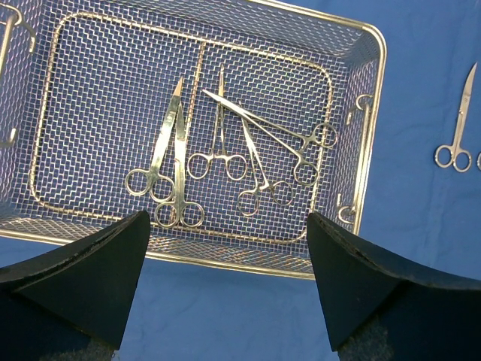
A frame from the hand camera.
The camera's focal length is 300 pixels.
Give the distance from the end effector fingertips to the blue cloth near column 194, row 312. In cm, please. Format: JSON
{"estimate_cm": 22.4}
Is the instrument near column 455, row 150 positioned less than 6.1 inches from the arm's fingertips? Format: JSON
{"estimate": false}
